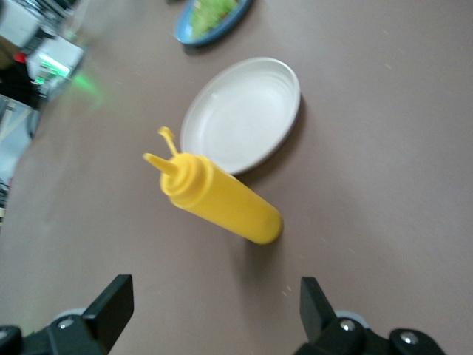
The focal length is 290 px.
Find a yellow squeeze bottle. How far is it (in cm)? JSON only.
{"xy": [196, 185], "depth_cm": 22.2}
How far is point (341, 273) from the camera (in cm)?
27.1
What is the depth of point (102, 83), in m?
0.82
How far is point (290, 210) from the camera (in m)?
0.33
